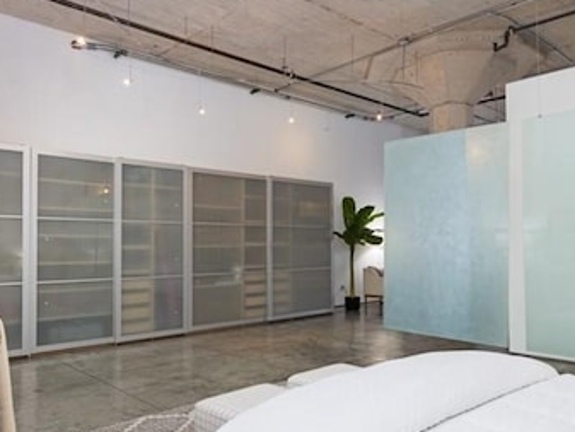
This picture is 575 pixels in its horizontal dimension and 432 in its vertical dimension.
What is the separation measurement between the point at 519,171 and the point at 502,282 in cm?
107

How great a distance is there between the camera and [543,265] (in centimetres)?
474

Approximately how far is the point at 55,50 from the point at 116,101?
0.80m

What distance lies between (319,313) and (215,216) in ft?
7.93

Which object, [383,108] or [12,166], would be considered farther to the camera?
[383,108]

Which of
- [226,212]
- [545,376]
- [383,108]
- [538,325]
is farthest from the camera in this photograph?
[383,108]

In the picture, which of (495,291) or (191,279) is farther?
(191,279)

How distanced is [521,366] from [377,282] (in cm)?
707

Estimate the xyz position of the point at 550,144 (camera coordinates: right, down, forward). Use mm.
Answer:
(2346, -627, 4748)

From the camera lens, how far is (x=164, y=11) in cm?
537

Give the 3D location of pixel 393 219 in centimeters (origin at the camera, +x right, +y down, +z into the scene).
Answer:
(121, 5, 600)

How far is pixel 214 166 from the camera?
7.13 meters

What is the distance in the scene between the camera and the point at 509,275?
4998 millimetres

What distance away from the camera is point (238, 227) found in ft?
23.4

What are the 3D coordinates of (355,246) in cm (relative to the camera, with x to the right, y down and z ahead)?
(120, 56, 918)

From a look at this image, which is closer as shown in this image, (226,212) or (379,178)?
(226,212)

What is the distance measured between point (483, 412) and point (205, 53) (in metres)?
5.69

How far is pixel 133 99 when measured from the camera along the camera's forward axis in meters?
6.38

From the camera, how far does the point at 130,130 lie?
6.31 metres

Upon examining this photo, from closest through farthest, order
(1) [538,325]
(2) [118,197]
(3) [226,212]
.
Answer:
(1) [538,325] → (2) [118,197] → (3) [226,212]

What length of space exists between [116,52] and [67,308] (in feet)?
9.51

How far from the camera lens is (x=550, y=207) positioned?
472 cm

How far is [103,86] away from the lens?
20.2 ft
